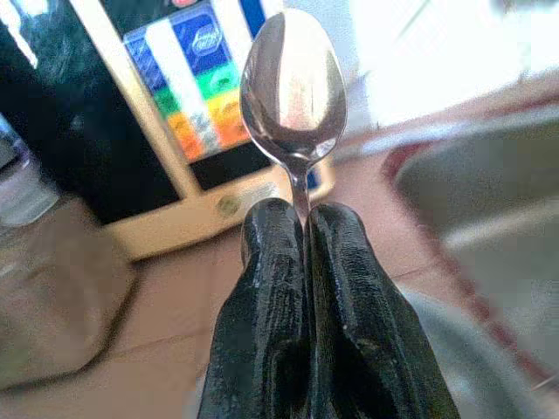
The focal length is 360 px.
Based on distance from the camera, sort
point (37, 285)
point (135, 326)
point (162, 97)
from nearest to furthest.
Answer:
1. point (37, 285)
2. point (162, 97)
3. point (135, 326)

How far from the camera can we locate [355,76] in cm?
43.6

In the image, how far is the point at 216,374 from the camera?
0.180ft

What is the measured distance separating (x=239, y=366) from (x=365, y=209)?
290mm

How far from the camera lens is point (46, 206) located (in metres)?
0.25

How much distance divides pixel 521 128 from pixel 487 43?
4.82 inches

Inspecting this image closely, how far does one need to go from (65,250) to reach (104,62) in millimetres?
138

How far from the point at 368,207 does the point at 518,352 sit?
168 millimetres

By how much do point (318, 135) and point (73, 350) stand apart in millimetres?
244

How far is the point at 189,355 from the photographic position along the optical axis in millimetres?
259

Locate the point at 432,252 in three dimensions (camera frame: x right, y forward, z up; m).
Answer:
(0.112, 0.265, -0.034)

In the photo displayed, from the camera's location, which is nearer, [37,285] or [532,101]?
[37,285]

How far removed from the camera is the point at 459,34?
423 millimetres

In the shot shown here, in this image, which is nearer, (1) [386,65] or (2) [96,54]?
(2) [96,54]

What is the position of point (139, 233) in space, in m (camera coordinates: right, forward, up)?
(-0.133, 0.325, -0.024)

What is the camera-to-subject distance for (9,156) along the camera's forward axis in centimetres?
26.8

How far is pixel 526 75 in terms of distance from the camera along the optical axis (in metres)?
0.45

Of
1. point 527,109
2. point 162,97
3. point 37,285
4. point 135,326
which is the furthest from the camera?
point 527,109

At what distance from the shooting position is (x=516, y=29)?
426 mm

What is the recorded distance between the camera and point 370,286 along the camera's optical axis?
0.07m

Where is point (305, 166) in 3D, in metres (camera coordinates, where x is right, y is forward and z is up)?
(0.008, 0.125, 0.015)

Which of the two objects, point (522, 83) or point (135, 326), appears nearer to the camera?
point (135, 326)

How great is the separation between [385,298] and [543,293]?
0.42 meters
